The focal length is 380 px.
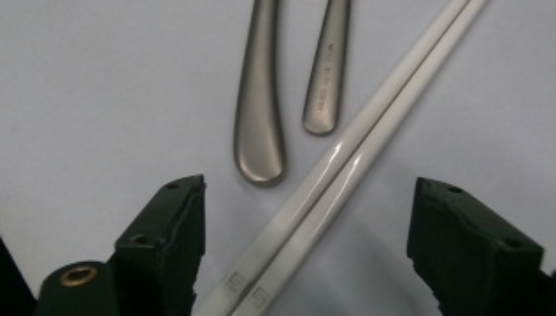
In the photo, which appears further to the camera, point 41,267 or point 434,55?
point 434,55

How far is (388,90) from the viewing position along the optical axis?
14.4cm

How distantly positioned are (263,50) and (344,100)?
0.123 ft

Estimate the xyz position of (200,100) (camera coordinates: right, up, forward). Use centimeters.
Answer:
(-3.0, 2.2, 14.9)

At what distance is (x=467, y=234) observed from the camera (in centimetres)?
6.9

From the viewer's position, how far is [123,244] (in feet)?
0.221

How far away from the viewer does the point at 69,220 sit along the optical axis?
13.1cm

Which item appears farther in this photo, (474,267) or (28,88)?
(28,88)

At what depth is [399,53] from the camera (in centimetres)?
15.1

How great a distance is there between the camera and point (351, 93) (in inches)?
5.70

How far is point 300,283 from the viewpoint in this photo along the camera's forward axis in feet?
0.380

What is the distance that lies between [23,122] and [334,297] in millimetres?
137

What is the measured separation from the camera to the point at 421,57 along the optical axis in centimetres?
14.9

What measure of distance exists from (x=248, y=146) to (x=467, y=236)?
3.17 inches

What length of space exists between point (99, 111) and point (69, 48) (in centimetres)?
4.0

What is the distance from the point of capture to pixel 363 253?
118 millimetres

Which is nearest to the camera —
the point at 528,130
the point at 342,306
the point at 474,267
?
the point at 474,267

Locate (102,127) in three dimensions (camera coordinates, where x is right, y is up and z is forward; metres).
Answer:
(-0.068, 0.012, 0.147)

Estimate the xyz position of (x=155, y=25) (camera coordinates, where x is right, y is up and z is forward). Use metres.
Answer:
(-0.054, 0.058, 0.168)

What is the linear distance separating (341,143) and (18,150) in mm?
124

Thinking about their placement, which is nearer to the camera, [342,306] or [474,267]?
[474,267]

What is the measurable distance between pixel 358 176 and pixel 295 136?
2.7 centimetres

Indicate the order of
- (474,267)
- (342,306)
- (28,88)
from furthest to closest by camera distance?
(28,88), (342,306), (474,267)
